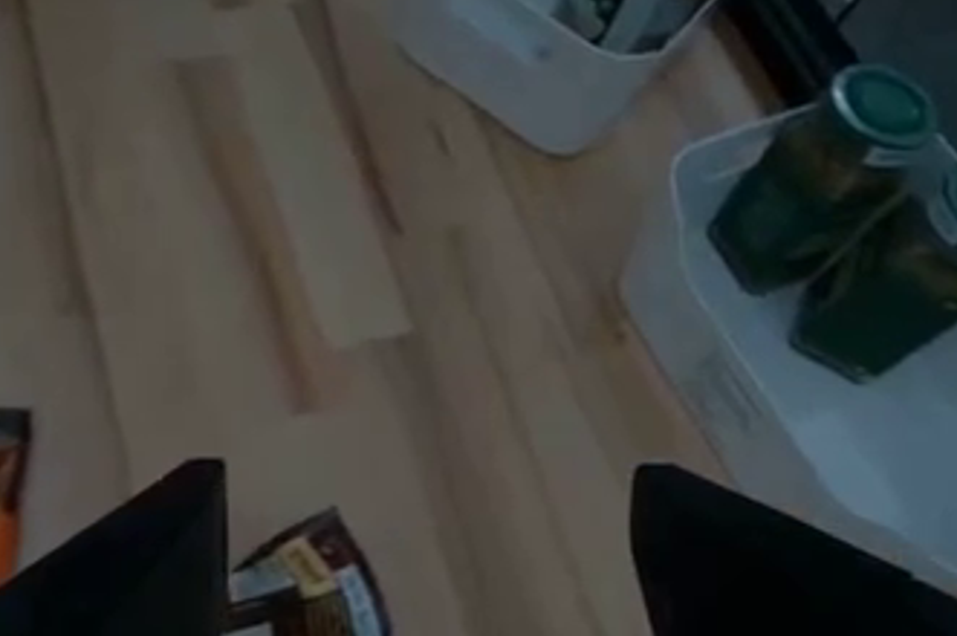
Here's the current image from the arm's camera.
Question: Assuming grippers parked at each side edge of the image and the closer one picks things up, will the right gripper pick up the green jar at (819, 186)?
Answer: Yes

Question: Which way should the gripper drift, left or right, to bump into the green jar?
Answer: Right

